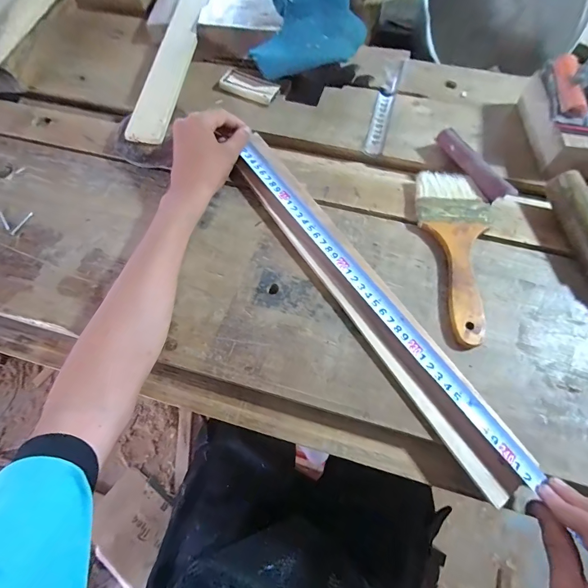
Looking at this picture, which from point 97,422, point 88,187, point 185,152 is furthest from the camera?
point 88,187

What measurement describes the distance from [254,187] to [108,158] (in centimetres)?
18.6

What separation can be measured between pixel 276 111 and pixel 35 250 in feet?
1.034

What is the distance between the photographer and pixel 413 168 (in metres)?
0.395

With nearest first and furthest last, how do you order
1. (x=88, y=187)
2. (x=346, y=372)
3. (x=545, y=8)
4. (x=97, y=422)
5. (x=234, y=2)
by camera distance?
(x=97, y=422) → (x=346, y=372) → (x=88, y=187) → (x=234, y=2) → (x=545, y=8)

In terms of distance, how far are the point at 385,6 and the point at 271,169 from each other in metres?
0.489

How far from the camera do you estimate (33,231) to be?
1.158 ft

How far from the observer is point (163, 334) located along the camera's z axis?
0.283 metres

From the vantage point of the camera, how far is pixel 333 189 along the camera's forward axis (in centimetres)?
37.2

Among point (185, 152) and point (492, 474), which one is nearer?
point (492, 474)

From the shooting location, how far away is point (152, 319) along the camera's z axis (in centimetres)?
27.5

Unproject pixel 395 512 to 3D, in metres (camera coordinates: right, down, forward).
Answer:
(0.130, 0.280, 0.431)

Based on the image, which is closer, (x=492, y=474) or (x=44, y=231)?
(x=492, y=474)

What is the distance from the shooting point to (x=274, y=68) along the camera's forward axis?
0.409 m

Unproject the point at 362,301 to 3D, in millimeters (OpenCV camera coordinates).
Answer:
(62, 7, 307)

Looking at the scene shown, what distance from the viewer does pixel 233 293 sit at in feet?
1.047

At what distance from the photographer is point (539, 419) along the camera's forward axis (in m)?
0.270

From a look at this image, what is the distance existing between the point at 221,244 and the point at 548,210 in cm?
34.5

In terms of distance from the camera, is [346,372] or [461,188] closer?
[346,372]

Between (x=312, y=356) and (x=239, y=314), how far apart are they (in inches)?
3.07

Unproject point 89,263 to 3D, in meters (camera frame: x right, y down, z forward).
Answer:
(-0.204, -0.031, 0.336)

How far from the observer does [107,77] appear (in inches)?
18.67

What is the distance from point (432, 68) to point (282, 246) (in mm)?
345
